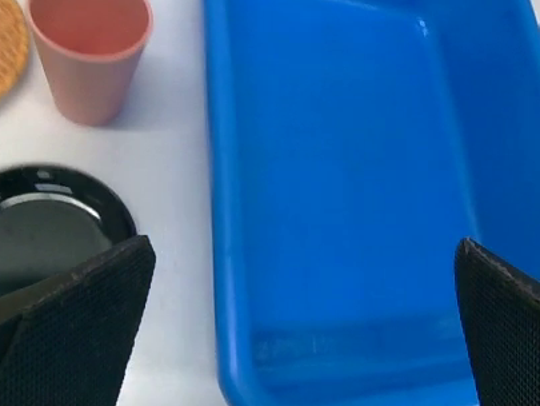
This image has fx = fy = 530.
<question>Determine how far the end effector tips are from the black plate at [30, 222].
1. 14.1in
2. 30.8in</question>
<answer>1. 14.1in</answer>
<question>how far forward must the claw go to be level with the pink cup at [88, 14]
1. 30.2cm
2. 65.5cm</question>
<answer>1. 30.2cm</answer>
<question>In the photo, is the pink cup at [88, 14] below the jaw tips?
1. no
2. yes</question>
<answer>1. no</answer>
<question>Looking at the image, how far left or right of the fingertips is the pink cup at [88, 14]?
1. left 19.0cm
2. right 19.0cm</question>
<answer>1. left 19.0cm</answer>
